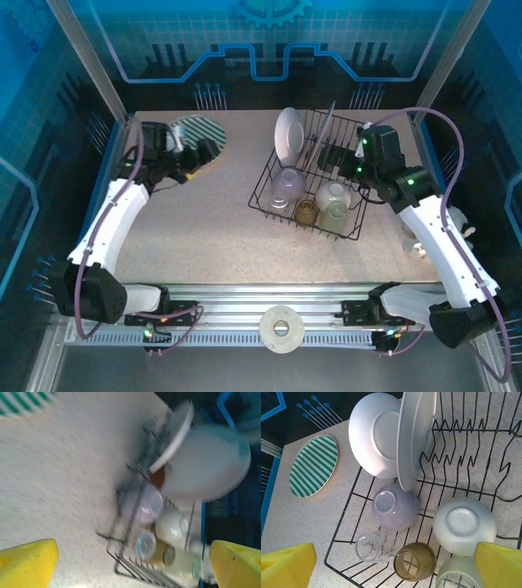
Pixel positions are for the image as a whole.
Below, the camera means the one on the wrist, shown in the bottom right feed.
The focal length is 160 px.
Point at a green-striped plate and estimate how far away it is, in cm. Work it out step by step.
Position in the image: (314, 465)
Edge pixels: (301, 497), (326, 434)
Apparent size = √((326 − 301)² + (497 − 434)²) = 68 px
True size ≈ 26.4 cm
Distance from the camera = focal length × true size ÷ apparent size = 160 × 26.4 ÷ 68 = 62.1 cm
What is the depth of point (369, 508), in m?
0.460
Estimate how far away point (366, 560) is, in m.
0.307
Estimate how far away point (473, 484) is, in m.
0.359
